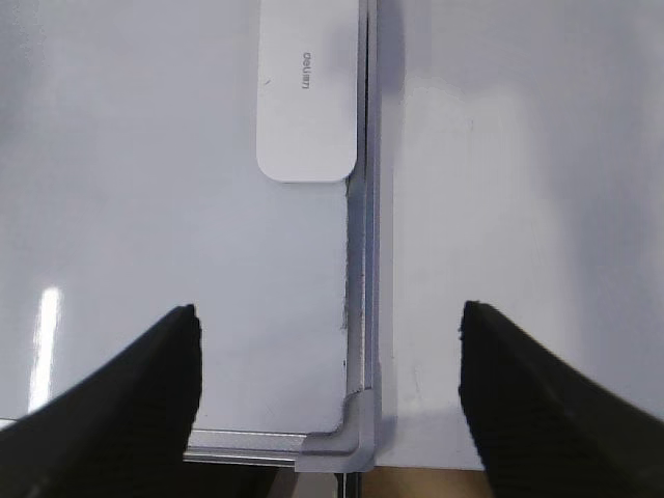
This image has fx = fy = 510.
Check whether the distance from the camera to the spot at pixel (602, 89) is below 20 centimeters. Nope.
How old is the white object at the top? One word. unknown
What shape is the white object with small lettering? rectangle with rounded corners
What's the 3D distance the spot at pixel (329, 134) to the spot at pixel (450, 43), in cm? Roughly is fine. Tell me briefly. Around 11 centimeters.
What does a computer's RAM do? temporarily holds data in use
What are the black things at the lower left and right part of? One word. gripper
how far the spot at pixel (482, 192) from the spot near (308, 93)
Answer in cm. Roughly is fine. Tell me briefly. Close to 13 centimeters.
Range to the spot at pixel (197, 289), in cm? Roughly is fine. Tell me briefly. Its depth is about 33 centimeters.
